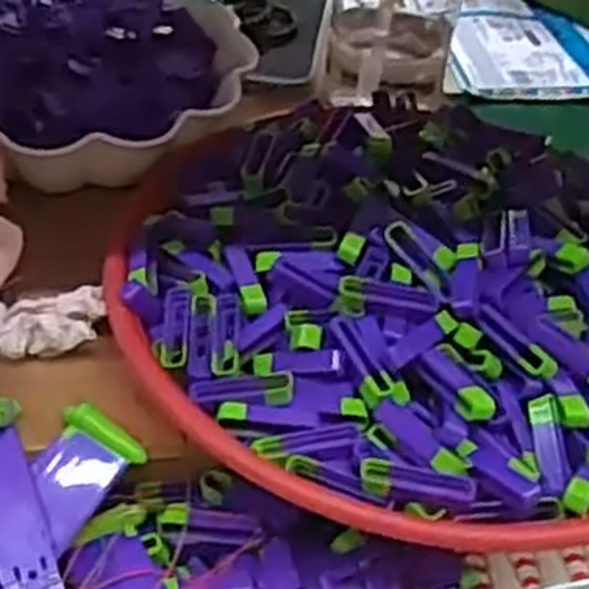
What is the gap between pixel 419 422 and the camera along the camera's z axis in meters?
0.436

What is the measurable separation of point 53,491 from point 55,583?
0.041 m

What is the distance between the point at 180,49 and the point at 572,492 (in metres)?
0.363

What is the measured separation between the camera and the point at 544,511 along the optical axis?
1.405 ft

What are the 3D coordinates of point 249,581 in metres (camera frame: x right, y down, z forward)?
(-0.020, 0.125, 0.433)

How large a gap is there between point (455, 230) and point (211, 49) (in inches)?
9.09

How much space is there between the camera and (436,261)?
0.491 meters

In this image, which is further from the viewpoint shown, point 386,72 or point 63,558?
point 386,72

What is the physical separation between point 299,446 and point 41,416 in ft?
0.392

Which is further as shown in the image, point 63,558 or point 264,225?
point 264,225

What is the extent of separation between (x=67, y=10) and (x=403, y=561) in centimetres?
38.7

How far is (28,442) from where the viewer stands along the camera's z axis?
1.447 ft

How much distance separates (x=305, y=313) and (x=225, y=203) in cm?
8.3

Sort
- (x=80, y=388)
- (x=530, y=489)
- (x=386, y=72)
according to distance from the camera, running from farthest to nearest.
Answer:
(x=386, y=72), (x=80, y=388), (x=530, y=489)

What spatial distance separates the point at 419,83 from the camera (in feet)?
2.152

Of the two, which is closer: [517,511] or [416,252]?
[517,511]

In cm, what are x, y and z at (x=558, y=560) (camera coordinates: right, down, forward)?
(12.3, 12.4, 47.3)

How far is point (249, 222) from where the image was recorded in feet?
1.665

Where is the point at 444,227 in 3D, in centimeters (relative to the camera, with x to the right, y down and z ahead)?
(7.5, -3.4, 50.9)

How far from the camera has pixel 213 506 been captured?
446 millimetres

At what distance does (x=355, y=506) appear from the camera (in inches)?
15.66

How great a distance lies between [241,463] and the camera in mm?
411

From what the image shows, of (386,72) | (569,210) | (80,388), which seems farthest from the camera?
(386,72)
